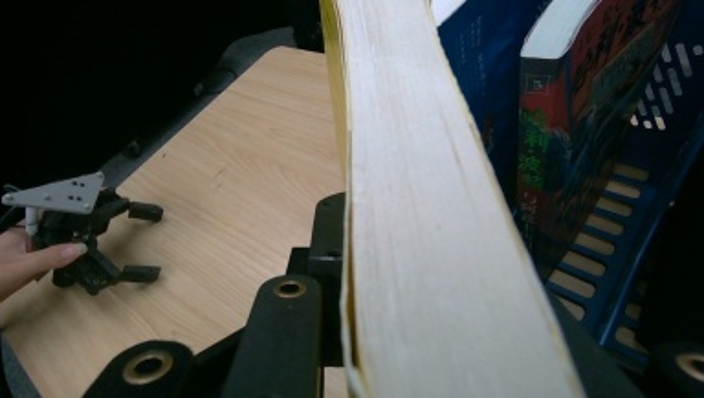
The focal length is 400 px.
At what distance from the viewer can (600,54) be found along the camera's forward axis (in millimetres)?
212

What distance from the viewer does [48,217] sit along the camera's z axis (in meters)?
0.403

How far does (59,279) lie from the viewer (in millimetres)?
464

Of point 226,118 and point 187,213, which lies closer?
point 187,213

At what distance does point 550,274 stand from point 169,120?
1719 mm

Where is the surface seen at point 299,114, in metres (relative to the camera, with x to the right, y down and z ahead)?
(-0.078, -0.126, 0.594)

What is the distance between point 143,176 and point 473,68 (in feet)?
1.738

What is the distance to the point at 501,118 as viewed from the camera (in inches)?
11.96

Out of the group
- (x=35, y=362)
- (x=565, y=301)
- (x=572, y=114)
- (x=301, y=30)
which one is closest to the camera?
(x=572, y=114)

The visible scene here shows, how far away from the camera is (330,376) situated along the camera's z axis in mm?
352

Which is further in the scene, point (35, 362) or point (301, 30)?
point (301, 30)

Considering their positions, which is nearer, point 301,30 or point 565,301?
point 565,301

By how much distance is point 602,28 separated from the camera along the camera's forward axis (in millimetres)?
199

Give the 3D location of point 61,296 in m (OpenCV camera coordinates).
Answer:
(-0.365, 0.122, 0.491)

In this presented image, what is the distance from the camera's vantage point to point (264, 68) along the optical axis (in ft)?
2.307

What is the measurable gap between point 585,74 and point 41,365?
1.895 ft

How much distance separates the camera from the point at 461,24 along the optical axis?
0.217 m

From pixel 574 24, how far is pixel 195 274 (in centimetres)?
43.3

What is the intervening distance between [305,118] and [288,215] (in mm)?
175

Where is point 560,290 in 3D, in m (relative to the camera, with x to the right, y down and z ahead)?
(0.180, 0.079, 0.345)

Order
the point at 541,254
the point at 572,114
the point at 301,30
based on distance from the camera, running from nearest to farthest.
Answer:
the point at 572,114
the point at 541,254
the point at 301,30

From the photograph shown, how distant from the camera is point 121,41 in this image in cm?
140.9

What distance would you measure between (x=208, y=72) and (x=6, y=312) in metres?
1.491
